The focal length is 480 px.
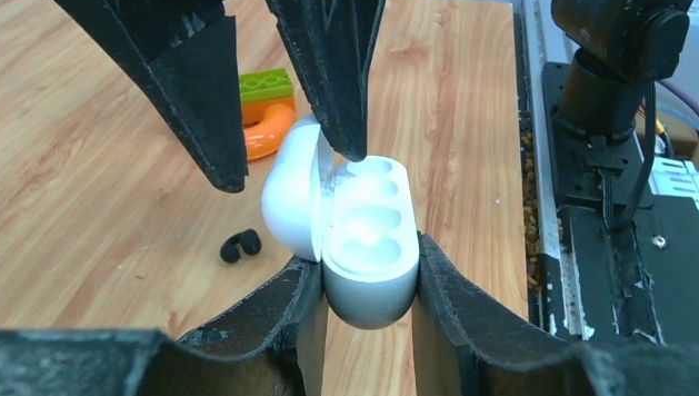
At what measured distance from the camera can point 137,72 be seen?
13.8 centimetres

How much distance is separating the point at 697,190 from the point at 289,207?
372 mm

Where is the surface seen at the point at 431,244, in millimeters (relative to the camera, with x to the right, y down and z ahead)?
(23, 13, 131)

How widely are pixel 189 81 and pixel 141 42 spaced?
0.02 metres

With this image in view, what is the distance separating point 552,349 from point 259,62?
473 mm

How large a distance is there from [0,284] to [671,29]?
17.89 inches

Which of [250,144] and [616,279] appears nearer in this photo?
[616,279]

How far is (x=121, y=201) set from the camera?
0.36 meters

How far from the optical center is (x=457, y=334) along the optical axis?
76 mm

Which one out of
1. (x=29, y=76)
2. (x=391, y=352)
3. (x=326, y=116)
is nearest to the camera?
(x=326, y=116)

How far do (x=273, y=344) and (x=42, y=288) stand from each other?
29.8cm

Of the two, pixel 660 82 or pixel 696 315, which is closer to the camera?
pixel 696 315

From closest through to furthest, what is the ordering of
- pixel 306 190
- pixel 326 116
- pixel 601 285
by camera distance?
1. pixel 306 190
2. pixel 326 116
3. pixel 601 285

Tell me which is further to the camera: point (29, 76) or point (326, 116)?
point (29, 76)

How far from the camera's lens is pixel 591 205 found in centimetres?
34.5

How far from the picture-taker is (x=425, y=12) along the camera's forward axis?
579 mm

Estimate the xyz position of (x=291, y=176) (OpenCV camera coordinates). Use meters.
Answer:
(-0.013, -0.005, 0.114)

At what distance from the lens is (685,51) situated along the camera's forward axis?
0.51 metres

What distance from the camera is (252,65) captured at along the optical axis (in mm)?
493

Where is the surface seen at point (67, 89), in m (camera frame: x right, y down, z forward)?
(-0.264, -0.102, 0.462)

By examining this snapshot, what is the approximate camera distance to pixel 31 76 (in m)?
0.48

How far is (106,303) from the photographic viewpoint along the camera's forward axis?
297 mm

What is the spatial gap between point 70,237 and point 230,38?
0.755ft
